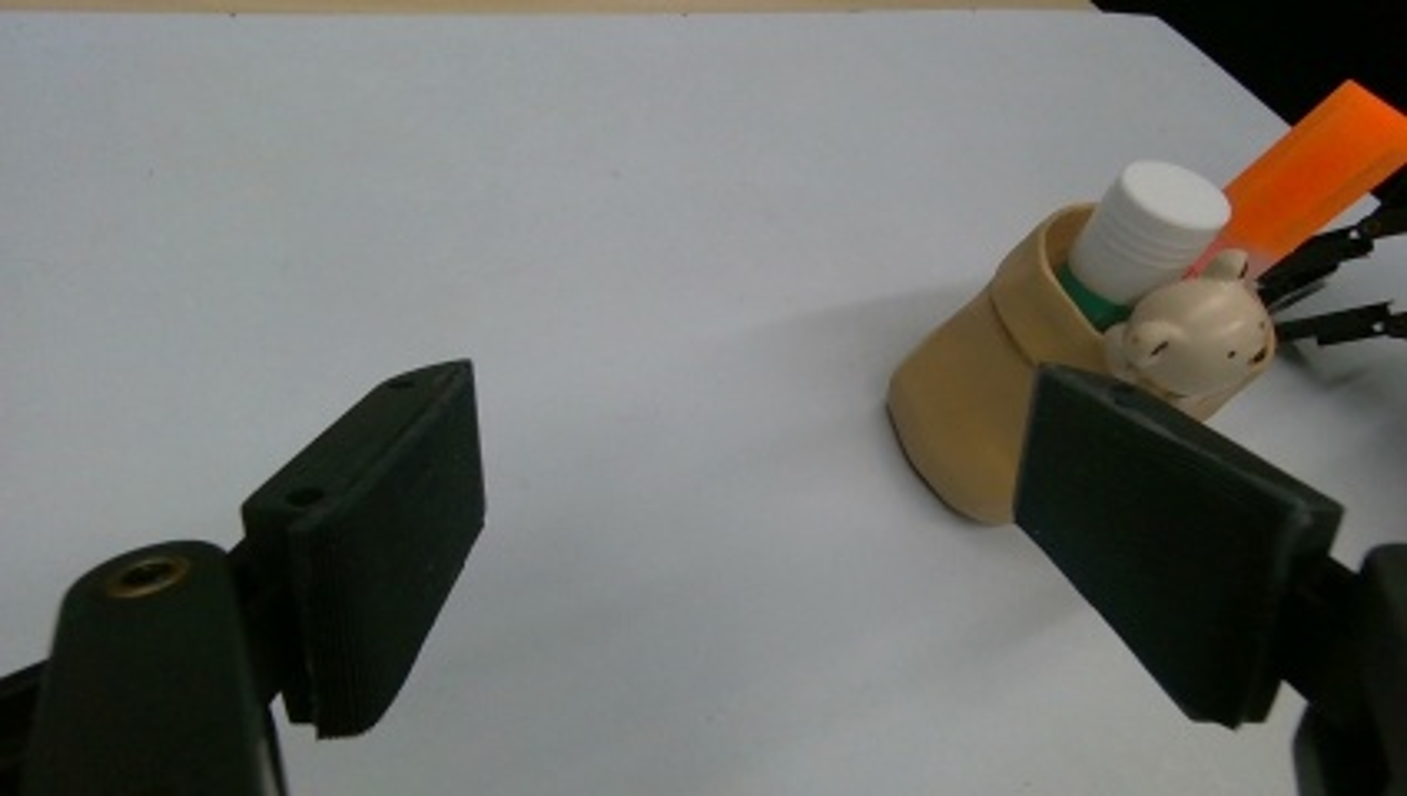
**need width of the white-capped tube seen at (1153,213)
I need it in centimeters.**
2.5 centimeters.

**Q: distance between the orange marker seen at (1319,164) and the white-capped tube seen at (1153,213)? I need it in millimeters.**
60 millimeters.

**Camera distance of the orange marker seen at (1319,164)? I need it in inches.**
7.2 inches.

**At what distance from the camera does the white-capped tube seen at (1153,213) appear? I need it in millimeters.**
164 millimeters.

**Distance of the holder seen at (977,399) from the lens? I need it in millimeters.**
208 millimeters.

